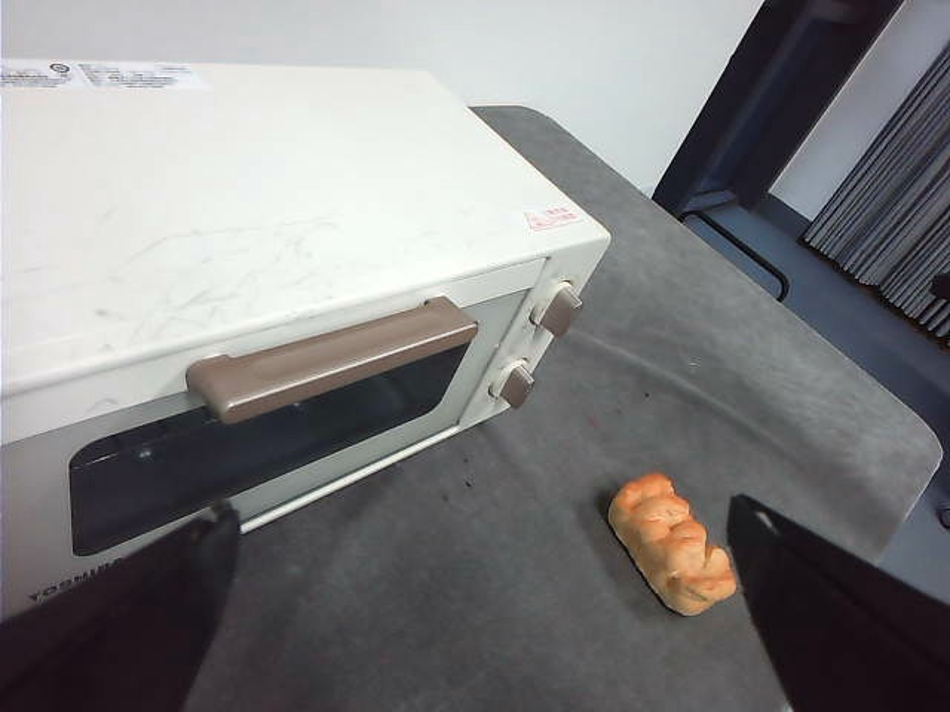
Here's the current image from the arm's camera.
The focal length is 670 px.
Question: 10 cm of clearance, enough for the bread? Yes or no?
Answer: Yes.

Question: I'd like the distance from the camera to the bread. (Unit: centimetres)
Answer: 49 cm.

